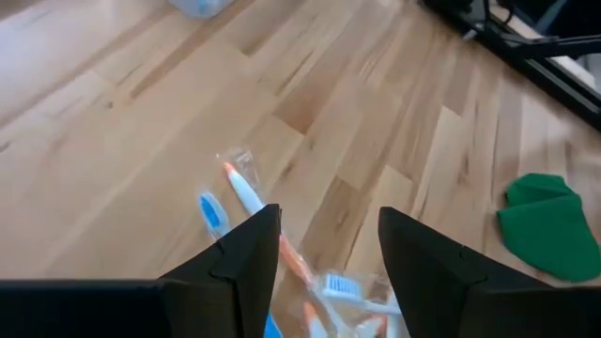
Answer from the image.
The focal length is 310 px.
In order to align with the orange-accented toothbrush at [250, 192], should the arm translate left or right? left
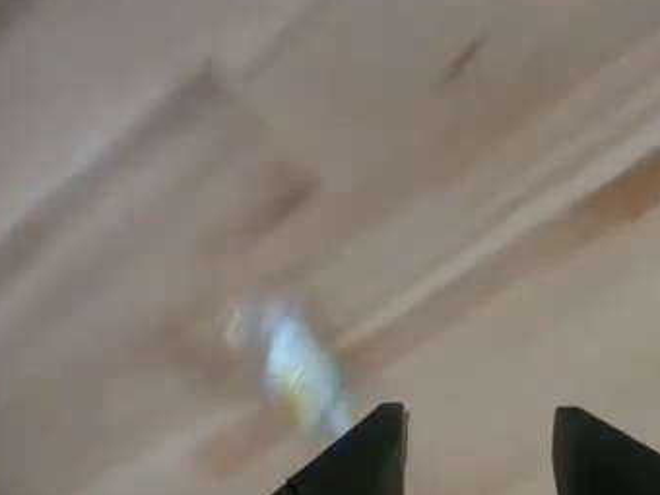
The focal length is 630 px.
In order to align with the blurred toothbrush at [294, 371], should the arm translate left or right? left
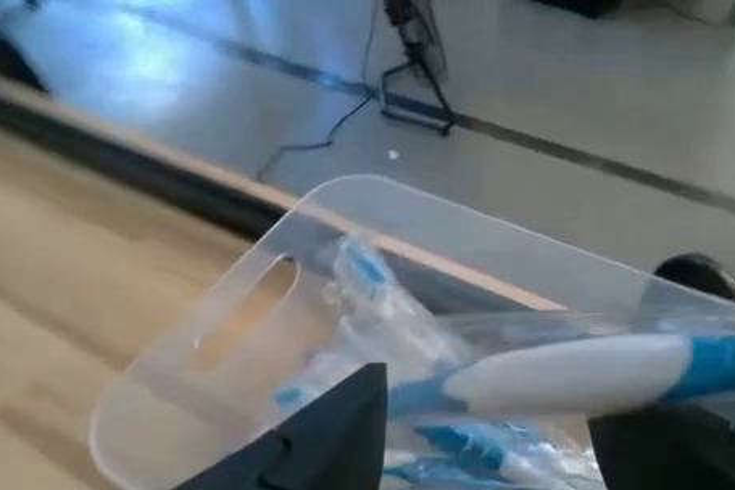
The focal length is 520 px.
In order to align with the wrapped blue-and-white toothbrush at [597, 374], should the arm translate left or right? right
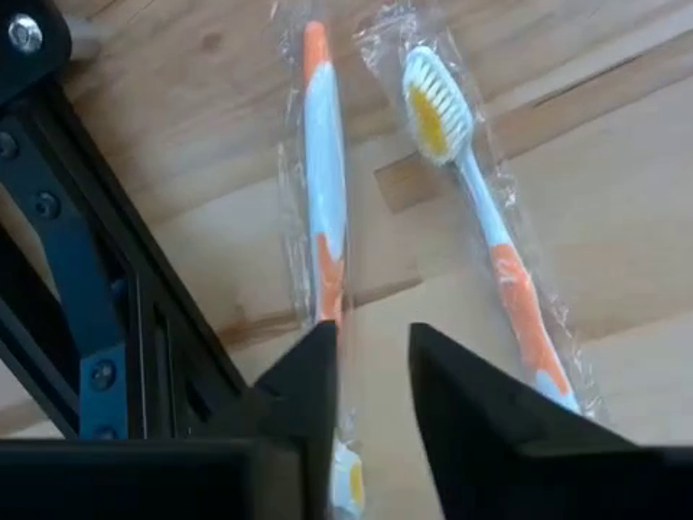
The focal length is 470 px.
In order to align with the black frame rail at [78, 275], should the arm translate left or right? left
